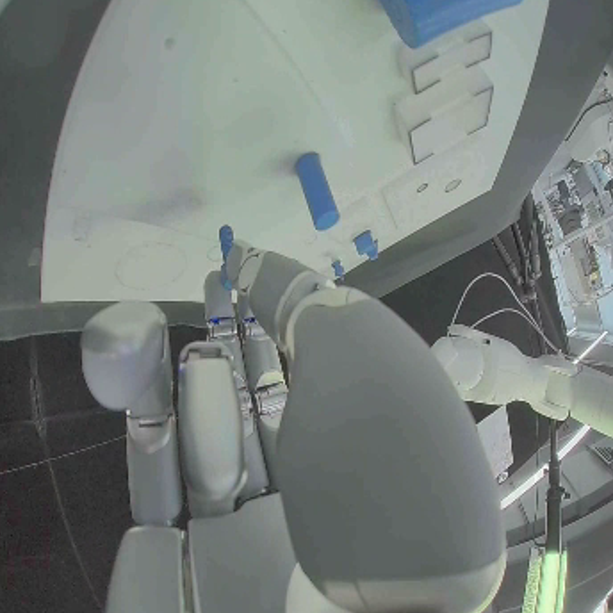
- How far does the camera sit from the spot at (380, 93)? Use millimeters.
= 126
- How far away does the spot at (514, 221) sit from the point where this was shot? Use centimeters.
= 53.9
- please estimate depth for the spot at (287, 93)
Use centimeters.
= 11.1
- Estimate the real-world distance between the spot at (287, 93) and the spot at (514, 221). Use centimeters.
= 76.2
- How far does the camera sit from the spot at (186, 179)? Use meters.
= 0.128
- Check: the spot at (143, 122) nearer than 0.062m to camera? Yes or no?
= No.
